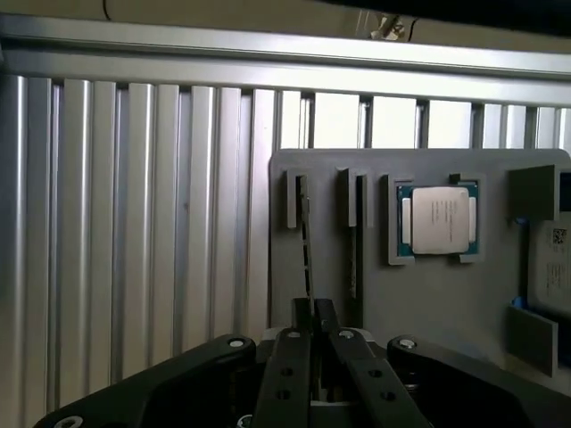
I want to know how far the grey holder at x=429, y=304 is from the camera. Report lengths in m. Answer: ~0.237 m
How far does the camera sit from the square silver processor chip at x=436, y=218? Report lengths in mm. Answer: ~222 mm
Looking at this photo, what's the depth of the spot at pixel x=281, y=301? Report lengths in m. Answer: ~0.232 m
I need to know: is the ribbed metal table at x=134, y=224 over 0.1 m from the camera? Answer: Yes
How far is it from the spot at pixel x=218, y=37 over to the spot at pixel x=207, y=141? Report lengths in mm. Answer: ~69 mm
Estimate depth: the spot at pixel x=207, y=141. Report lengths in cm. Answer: ~23.3 cm
